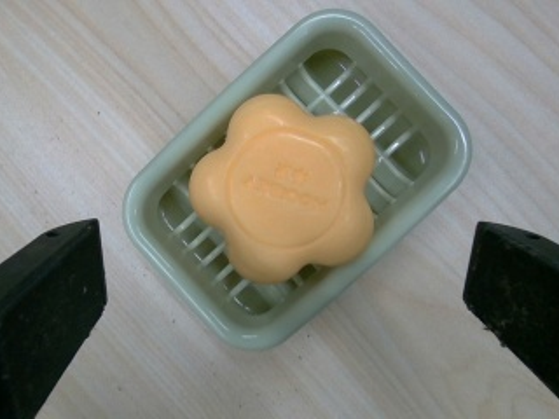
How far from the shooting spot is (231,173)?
4.80 inches

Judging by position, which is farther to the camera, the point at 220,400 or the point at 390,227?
the point at 220,400

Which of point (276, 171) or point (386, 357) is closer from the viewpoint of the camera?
point (276, 171)

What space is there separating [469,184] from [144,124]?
0.149 meters

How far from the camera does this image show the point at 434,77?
0.173m

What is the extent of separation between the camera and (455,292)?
17.5 centimetres

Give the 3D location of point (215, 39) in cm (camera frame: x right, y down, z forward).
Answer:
(-2.9, -7.8, 17.1)

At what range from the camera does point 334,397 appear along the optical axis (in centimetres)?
17.5

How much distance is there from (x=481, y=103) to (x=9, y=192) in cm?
22.2

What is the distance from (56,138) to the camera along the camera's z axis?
172mm

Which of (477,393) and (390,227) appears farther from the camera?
(477,393)

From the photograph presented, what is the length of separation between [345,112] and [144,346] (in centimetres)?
14.0

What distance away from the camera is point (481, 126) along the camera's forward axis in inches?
6.84

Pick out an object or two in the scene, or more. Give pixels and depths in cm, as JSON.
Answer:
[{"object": "pale green soap dish", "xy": [159, 180], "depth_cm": 14.3}, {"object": "orange soap", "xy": [283, 185], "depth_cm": 12.2}]

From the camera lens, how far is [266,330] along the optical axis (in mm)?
144

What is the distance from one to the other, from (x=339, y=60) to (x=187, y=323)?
134mm

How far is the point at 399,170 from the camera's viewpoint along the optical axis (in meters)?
0.159

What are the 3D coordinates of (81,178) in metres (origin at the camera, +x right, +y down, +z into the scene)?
(-0.094, -0.014, 0.172)
